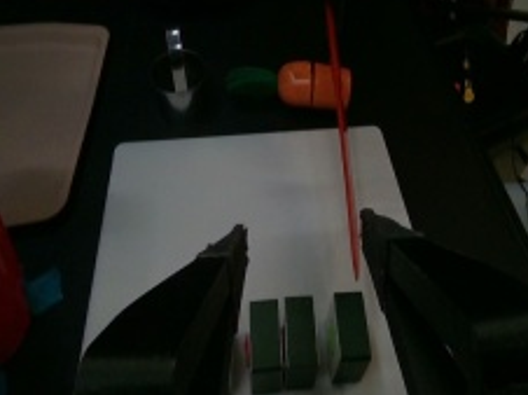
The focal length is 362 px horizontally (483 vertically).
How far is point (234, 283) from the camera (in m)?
0.125
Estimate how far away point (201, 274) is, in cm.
9.9
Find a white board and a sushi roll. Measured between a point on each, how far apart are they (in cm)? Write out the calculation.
White board: at (209, 192), depth ≈ 30.4 cm
Sushi roll: at (302, 339), depth ≈ 21.5 cm
Offset across the image ≈ 10.0 cm
Depth offset = 30.4 − 21.5 = 8.9 cm
Straight-line distance = √(offset across the image² + depth offset²) = √(10.0² + 8.9²) = 13.4 cm
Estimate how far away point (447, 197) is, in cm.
31.4
